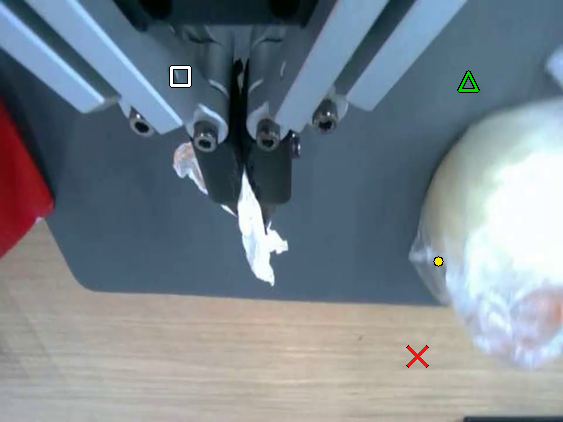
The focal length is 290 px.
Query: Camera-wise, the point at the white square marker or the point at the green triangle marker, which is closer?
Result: The point at the white square marker.
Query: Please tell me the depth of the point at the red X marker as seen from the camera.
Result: 24.8cm.
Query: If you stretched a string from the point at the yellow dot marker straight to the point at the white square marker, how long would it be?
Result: 14.5cm.
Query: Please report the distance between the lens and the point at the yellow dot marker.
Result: 15.4cm.
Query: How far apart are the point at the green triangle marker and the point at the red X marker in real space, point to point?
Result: 18.3cm.
